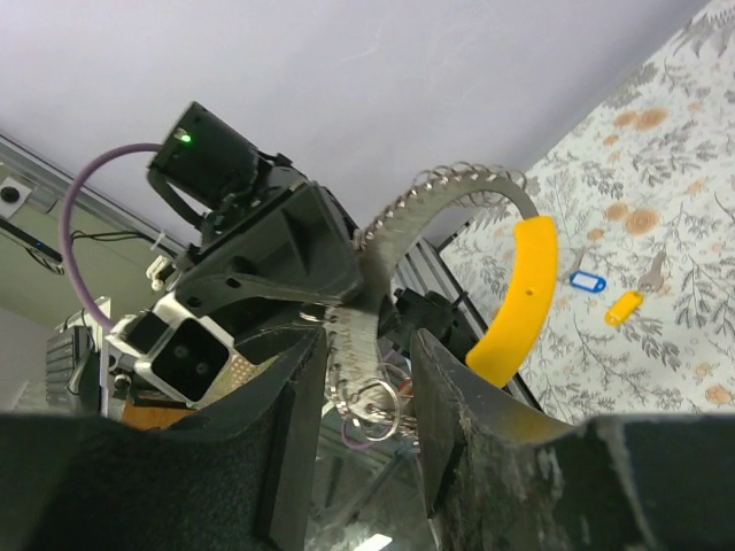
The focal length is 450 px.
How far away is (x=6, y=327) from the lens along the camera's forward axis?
7.576 feet

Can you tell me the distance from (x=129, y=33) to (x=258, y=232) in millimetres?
549

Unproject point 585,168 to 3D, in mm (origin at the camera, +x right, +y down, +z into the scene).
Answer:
(318, -167, 664)

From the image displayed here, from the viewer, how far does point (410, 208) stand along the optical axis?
0.712 feet

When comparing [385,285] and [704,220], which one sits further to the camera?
[704,220]

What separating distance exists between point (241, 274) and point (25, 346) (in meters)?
2.749

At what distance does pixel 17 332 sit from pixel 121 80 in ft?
7.681

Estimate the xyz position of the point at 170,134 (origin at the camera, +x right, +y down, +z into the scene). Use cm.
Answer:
(-13.1, -9.5, 29.2)

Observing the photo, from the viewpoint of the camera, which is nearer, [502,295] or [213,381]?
[213,381]

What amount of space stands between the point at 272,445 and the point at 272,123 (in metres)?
0.706

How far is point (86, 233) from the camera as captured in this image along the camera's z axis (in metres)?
0.730

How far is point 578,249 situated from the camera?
0.596 m

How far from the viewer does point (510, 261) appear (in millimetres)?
673

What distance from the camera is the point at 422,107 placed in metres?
0.736

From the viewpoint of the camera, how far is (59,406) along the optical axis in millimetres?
705

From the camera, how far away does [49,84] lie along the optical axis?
0.613 meters

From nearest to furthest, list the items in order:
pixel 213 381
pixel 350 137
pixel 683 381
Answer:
1. pixel 213 381
2. pixel 683 381
3. pixel 350 137
